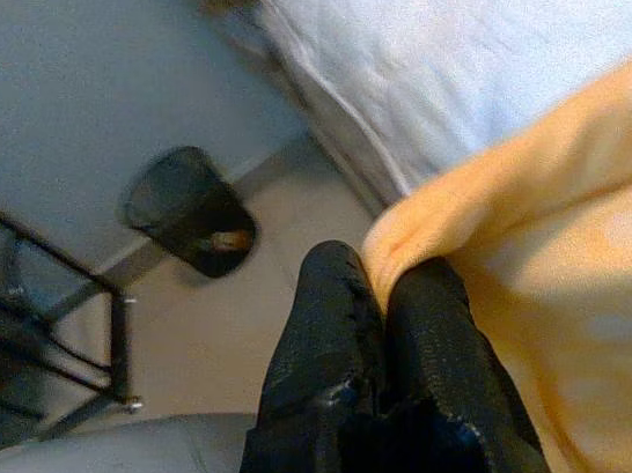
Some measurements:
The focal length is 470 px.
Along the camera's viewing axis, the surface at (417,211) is 3.2 inches out.
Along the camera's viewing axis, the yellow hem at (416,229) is 3.2 inches out.
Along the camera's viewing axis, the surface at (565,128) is 3.0 inches out.
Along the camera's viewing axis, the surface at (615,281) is 3.4 inches out.
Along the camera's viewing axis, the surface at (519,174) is 3.0 inches out.
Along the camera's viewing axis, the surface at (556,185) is 3.2 inches out.
